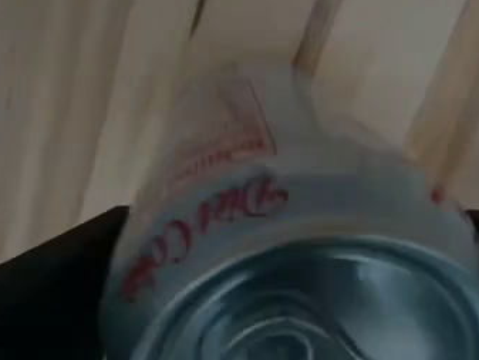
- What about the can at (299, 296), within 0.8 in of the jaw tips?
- nope
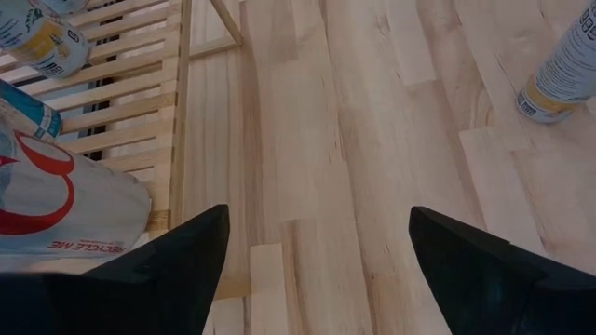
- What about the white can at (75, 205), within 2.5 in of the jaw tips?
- nope
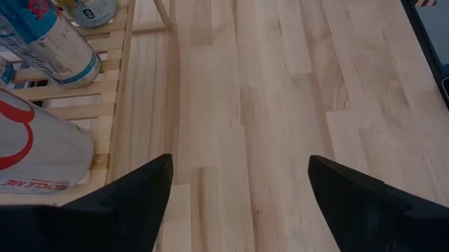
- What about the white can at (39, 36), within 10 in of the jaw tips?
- yep
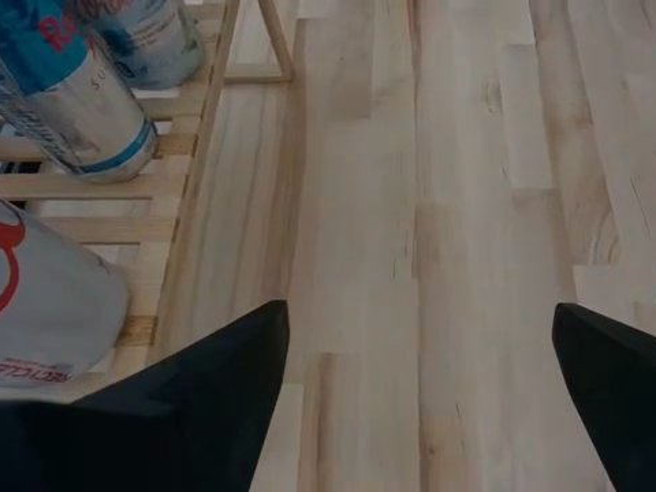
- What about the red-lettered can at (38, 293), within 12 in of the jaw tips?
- yep
